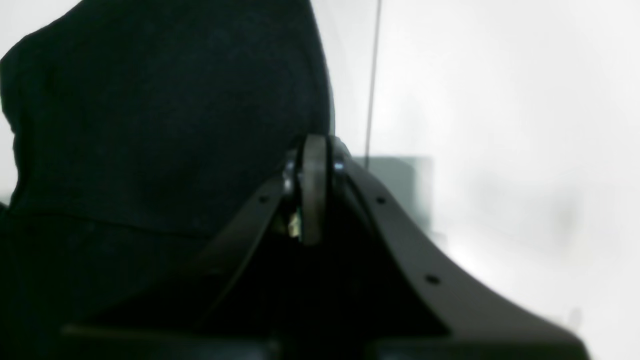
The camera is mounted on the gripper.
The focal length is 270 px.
Which is the more distant of point (x=227, y=264) and point (x=628, y=26)?

Point (x=628, y=26)

Give me the depth of point (x=371, y=105).

Roughly 161 millimetres

Depth-wise, point (x=627, y=129) or point (x=490, y=319): which comes first?

Point (x=490, y=319)

Quick one: depth of point (x=606, y=58)?

Roughly 136 millimetres

Need depth of point (x=585, y=46) from the camera.

Roughly 138 millimetres

